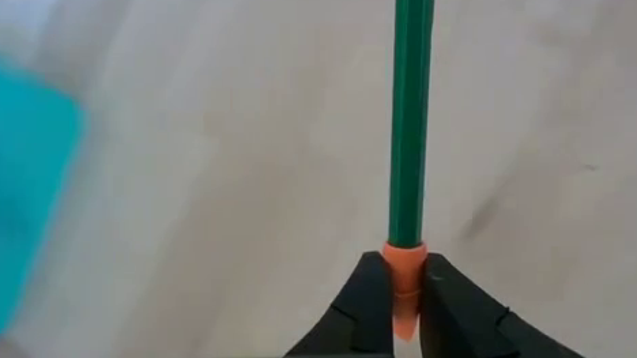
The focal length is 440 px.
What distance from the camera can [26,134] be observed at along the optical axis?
27.9 centimetres

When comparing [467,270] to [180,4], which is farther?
[180,4]

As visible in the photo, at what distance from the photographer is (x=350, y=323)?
70 millimetres

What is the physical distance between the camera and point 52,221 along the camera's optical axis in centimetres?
29.7

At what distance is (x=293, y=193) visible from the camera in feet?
0.772

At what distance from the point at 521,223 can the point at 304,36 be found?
145mm

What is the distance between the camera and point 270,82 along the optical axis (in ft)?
0.800

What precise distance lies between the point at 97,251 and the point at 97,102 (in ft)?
0.297

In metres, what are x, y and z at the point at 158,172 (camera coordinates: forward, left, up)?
(0.268, 0.092, 0.003)

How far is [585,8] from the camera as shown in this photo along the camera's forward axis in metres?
0.187

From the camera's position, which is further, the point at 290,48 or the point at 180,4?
the point at 180,4

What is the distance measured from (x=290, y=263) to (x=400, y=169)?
150mm

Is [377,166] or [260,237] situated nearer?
[377,166]

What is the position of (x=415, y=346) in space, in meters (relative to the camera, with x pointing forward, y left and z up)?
(0.207, -0.047, -0.082)

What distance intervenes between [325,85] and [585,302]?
0.162 m

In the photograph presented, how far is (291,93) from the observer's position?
0.239 meters

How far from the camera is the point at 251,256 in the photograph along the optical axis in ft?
0.796

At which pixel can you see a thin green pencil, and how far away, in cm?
(410, 101), 9.0 cm
